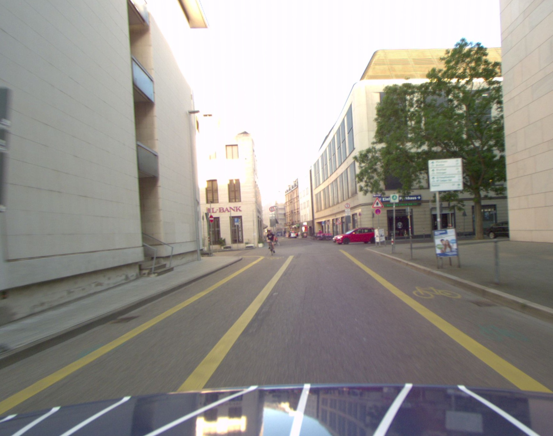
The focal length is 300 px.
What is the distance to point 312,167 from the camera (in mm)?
72446

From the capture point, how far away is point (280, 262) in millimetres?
16095

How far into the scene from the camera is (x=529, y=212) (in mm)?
13874

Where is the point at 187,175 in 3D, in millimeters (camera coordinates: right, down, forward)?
(-4839, -2305, 17396)

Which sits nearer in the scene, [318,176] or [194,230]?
[194,230]

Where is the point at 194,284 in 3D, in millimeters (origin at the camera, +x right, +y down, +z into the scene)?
(-2906, 2407, 11126)

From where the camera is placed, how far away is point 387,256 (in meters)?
15.1

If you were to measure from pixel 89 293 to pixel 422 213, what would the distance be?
3210cm

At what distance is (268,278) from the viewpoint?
11.2m

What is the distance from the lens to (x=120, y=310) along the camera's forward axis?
755 cm

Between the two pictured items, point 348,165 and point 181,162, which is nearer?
point 181,162

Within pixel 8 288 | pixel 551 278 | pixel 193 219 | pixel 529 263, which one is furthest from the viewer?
pixel 193 219

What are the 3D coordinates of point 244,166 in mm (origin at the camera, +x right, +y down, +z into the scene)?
(-3259, -5548, 33405)

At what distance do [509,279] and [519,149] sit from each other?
11.2 meters

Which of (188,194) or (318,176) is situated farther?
(318,176)

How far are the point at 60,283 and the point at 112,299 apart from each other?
1547 millimetres

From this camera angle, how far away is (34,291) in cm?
698

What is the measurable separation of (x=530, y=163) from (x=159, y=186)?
17.5 meters

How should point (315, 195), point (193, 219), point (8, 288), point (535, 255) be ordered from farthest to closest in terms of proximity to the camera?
point (315, 195), point (193, 219), point (535, 255), point (8, 288)

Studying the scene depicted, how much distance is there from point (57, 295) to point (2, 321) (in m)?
1.40

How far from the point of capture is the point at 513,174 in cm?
1496

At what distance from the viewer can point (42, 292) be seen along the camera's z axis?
718 centimetres

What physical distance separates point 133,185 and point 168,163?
3.71m
